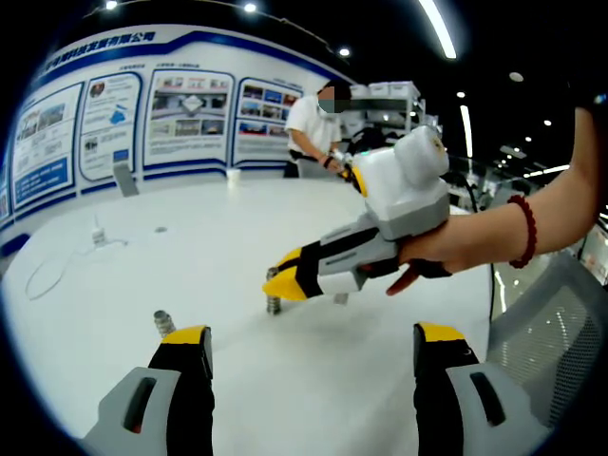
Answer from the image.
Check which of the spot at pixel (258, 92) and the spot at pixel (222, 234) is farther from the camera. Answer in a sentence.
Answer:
It would be the spot at pixel (258, 92).
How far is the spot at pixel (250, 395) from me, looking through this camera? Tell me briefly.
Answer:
Depth: 0.118 m.
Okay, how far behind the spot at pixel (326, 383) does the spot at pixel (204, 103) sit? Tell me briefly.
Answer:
1.446 m behind.
